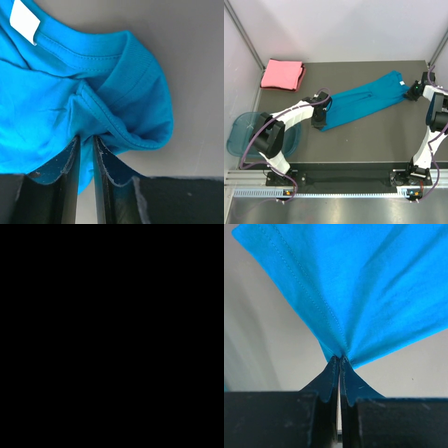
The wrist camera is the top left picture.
Input: Where's the collar at (128,70) relative to the claw, left or right? Tell me briefly.
Output: Should be right.
Input: What's the left-right separation from the fingertips to the white neck label at (24,21)? No need to be exact. Tell me briefly.
Output: About 5 cm to the left.
Input: i need the depth for the white neck label at (24,21)
No need to be exact. Tell me briefly.
Output: Approximately 14 cm.
